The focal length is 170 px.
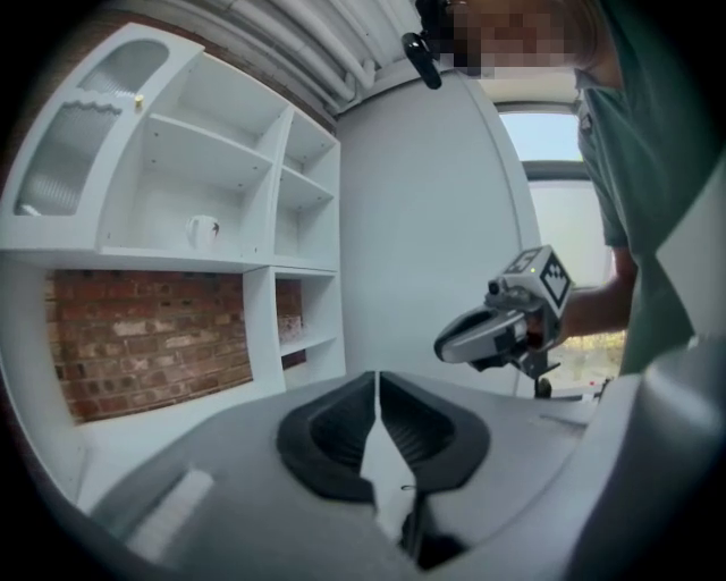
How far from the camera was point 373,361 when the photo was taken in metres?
0.941

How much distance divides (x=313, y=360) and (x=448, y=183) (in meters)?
1.065

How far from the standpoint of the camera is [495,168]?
0.603 meters

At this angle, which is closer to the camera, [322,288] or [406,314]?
[322,288]

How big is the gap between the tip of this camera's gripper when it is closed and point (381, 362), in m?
0.881

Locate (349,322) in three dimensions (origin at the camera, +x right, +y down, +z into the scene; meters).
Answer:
(-0.123, 0.199, 1.017)

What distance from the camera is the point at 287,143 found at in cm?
59.4

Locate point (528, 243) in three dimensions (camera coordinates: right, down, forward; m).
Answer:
(0.663, -0.196, 0.558)

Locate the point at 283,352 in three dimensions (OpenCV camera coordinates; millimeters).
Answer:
(-250, 179, 444)

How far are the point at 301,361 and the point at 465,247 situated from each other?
3.056 ft

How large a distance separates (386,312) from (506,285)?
0.731 meters

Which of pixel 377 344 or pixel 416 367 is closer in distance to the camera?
pixel 416 367

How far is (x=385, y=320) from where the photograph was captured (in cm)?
90.0

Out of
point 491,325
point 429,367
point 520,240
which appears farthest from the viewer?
point 429,367

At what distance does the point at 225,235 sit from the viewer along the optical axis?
1.580 feet

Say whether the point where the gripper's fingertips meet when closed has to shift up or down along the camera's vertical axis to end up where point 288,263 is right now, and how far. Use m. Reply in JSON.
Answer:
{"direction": "up", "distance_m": 0.130}

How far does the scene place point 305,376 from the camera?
725 millimetres

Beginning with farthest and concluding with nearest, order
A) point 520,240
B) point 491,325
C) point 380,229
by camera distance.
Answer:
point 380,229
point 520,240
point 491,325

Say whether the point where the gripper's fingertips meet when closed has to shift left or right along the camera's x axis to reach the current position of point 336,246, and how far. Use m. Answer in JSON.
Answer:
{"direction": "left", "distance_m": 0.143}

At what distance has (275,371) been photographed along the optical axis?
0.438m

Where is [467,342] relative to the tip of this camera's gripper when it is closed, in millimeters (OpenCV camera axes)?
(83, -4, 35)

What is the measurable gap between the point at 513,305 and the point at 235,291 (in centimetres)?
80.2

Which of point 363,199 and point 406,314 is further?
point 363,199

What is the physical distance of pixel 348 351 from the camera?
1030mm

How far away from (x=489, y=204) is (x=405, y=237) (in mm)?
428

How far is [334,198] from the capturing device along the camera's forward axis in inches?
25.65

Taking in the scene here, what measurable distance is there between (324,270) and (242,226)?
1.125 feet
